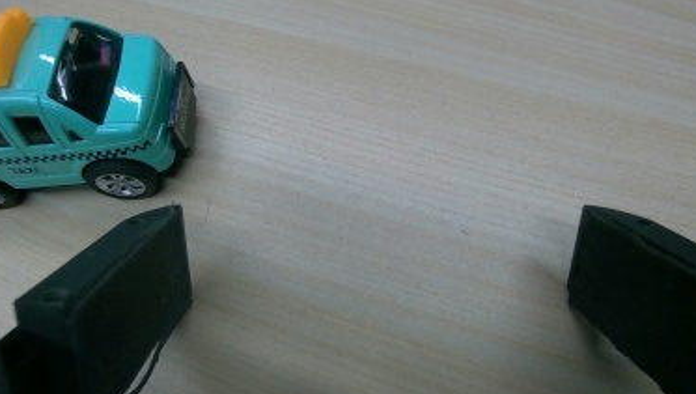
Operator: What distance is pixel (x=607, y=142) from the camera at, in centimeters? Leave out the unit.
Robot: 11.8
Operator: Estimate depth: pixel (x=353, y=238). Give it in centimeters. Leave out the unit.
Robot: 10.4
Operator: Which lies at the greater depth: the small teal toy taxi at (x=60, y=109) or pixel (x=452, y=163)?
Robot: pixel (x=452, y=163)
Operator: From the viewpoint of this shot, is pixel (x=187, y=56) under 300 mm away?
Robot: yes
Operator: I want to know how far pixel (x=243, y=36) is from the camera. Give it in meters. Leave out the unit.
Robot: 0.137
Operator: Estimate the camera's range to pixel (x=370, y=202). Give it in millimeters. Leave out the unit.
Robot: 109
